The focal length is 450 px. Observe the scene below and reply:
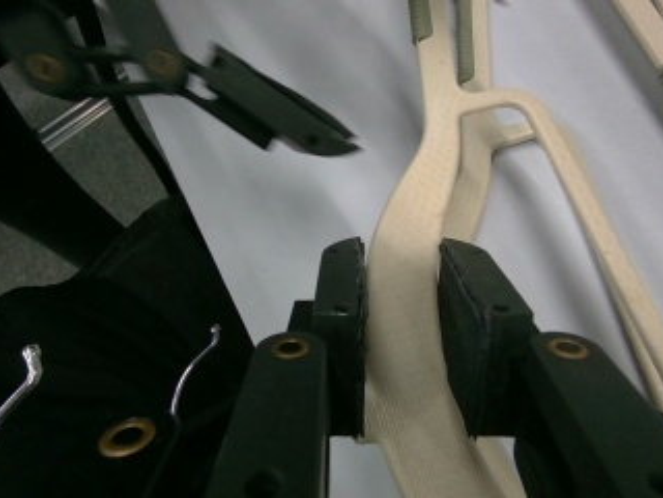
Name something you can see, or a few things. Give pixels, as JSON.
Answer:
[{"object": "cream hanger", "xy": [411, 343]}]

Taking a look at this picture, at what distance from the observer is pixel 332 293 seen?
0.255ft

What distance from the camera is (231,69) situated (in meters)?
0.099

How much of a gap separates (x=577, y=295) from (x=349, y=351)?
91 mm

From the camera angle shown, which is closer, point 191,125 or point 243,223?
point 243,223

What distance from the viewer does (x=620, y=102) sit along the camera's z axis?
146 millimetres

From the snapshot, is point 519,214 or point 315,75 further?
point 315,75

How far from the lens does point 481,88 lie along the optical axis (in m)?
0.159

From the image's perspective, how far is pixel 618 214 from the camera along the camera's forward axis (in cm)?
13.3

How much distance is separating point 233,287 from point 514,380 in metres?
0.117

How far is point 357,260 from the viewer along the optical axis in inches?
3.56

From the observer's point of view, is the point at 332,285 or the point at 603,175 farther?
the point at 603,175

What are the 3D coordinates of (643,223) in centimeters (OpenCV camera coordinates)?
(9.5, -0.8, 13.0)

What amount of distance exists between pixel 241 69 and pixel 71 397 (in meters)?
0.180

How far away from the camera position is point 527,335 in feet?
0.220

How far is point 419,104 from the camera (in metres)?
0.169

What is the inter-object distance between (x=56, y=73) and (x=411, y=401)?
96mm

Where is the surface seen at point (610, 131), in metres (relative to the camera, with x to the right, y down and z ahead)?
(0.093, -0.039, 0.143)
